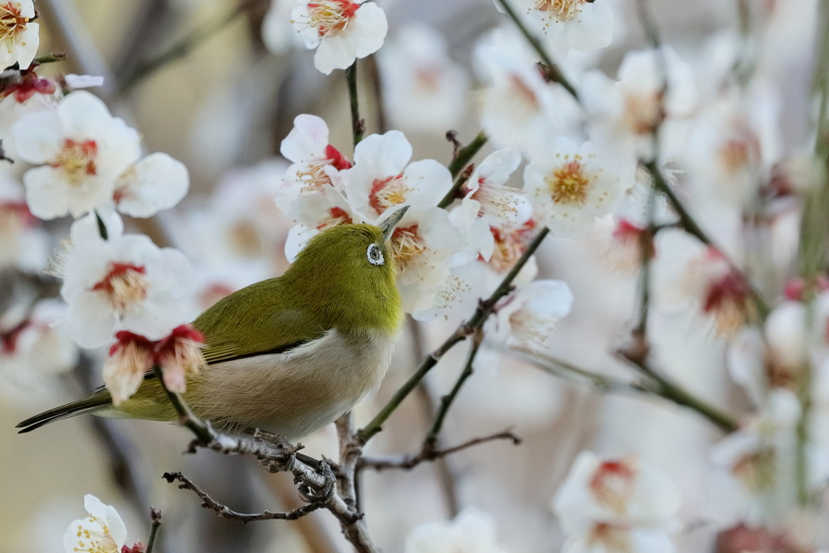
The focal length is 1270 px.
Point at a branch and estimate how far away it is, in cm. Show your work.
Location: (451, 342)
Endpoints: (359, 441), (549, 231)
Span in pixels = sqrt((549 - 359)^2 + (441 - 231)^2) = 283 px
True span: about 6.8 cm
Distance = focal length * true span / span in pixels = 1270 * 6.8 / 283 = 30.5 cm
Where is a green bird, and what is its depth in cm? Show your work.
Location: (286, 342)
Endpoints: (21, 432), (395, 286)
Span in pixels = sqrt((395 - 21)^2 + (432 - 286)^2) = 401 px
True span: about 10.4 cm
Distance = focal length * true span / span in pixels = 1270 * 10.4 / 401 = 32.9 cm
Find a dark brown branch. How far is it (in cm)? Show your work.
Location: (234, 514)
Endpoints: (164, 478), (321, 508)
Span in pixels = sqrt((321 - 164)^2 + (508 - 478)^2) = 160 px
True span: about 3.6 cm
Distance = focal length * true span / span in pixels = 1270 * 3.6 / 160 = 28.6 cm
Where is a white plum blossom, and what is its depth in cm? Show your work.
Location: (122, 286)
Endpoints: (64, 274), (183, 296)
Span in pixels = sqrt((183 - 64)^2 + (296 - 274)^2) = 121 px
True span: about 2.5 cm
Distance = focal length * true span / span in pixels = 1270 * 2.5 / 121 = 26.2 cm
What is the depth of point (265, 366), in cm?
32.2
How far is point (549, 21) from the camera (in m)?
0.301
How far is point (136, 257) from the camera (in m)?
0.263
